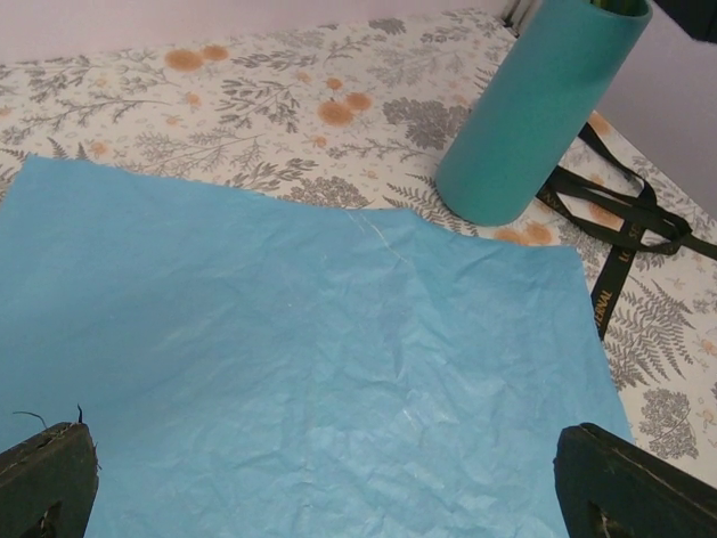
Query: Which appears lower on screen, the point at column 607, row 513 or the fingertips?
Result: the point at column 607, row 513
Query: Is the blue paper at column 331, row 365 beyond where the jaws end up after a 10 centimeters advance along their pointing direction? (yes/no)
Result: yes
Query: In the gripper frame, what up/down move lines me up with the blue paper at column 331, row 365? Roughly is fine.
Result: down 16 centimeters
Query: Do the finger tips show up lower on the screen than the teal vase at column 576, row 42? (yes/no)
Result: yes
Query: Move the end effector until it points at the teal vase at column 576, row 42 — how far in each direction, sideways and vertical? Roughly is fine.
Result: right 18 centimeters / up 7 centimeters
